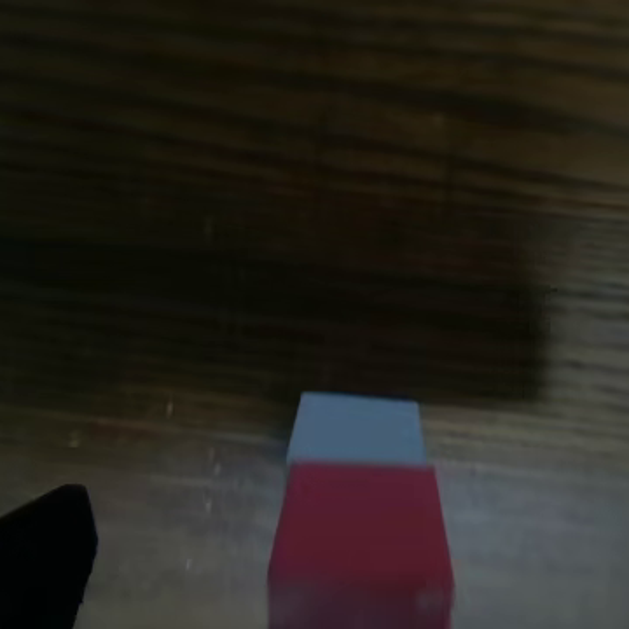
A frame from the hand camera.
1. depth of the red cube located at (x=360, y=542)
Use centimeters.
8.3 centimetres
